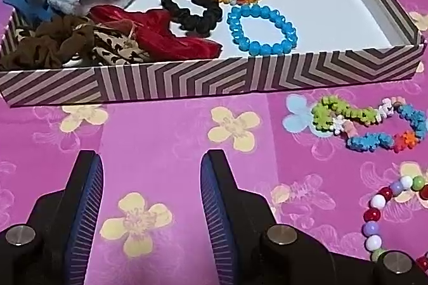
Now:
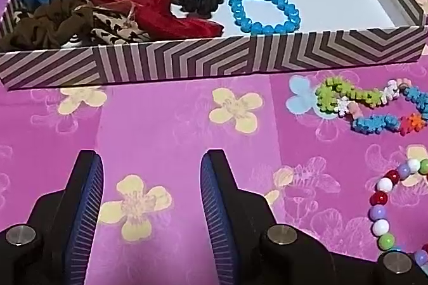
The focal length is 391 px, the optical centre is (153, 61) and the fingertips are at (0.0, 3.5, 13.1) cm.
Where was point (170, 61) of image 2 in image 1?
[170, 81]
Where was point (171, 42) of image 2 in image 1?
[171, 62]
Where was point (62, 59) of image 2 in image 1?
[64, 79]
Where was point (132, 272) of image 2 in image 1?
out of view
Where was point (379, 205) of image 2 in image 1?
[372, 221]
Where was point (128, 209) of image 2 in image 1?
[130, 226]
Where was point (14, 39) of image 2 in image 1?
[17, 58]
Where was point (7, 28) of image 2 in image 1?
[10, 46]
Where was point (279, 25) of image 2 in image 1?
[277, 44]
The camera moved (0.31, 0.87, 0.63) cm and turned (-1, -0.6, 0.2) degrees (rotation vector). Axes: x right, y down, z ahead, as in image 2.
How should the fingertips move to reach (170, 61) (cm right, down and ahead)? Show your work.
Same point in image 1: (170, 81)
Lens distortion: small
Corrected for the turn = (170, 81) rotated by (1, 0.6, -0.2) degrees = (174, 74)
Disparity in y = 74 - 61 = 13 px
Pixels from centre = 74 - 61 = 13 px
Depth = (focal length · move down - pixels from centre · move ahead) / disparity = (391 · 0.87 - 13 · 0.63) / 13 = (340.17 - 8.19) / 13 = 331.98 / 13 = 25.5 cm
Right of the camera = (x - centre x) · depth / focal length = (170 - 153) · 25.5 / 391 = 1.1 cm
Down from the camera = (y - centre y) · depth / focal length = (61 - 61) · 25.5 / 391 = 0.0 cm
Offset = (right, down, depth) - fingertips = (1.1, 0.0, 25.5) - (0.0, 3.5, 13.1) = (1.1, -3.5, 12.4) cm
Between the fingers? no
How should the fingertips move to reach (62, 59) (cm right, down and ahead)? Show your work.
Same point in image 1: (64, 79)
Lens distortion: small
Corrected for the turn = (64, 79) rotated by (1, 0.6, -0.2) degrees = (68, 72)
Disparity in y = 72 - 59 = 13 px
Pixels from centre = 72 - 61 = 11 px
Depth = (focal length · move down - pixels from centre · move ahead) / disparity = (391 · 0.87 - 11 · 0.63) / 13 = (340.17 - 6.93) / 13 = 333.24 / 13 = 25.6 cm
Right of the camera = (x - centre x) · depth / focal length = (62 - 153) · 25.6 / 391 = -6.0 cm
Down from the camera = (y - centre y) · depth / focal length = (59 - 61) · 25.6 / 391 = -0.1 cm
Offset = (right, down, depth) - fingertips = (-6.0, -0.1, 25.6) - (0.0, 3.5, 13.1) = (-6.0, -3.6, 12.5) cm
Between the fingers? no
